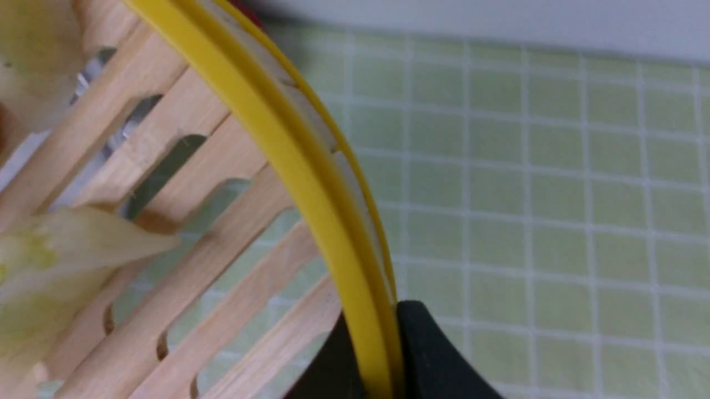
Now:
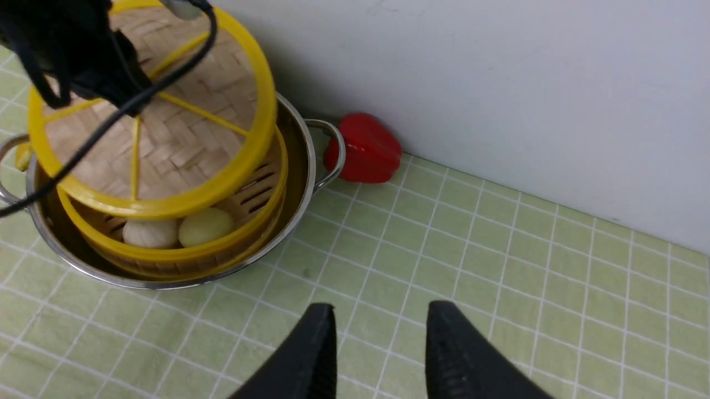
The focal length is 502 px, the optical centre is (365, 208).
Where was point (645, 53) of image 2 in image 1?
out of view
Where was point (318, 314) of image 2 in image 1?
on the gripper
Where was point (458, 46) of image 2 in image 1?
out of view
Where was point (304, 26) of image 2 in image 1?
out of view
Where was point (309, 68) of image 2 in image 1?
out of view
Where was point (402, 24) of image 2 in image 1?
out of view
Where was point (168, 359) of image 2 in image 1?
out of view
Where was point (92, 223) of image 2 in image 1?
out of view
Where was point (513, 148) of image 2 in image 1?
out of view
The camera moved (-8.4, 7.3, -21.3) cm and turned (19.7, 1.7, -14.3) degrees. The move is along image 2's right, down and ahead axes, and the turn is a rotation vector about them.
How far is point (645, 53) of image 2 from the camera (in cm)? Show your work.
Match in image 1: out of view, so can't triangulate
Depth ≈ 43.5 cm
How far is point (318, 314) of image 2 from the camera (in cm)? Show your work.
Match in image 1: it moves with the camera, so can't triangulate
Depth ≈ 10.7 cm
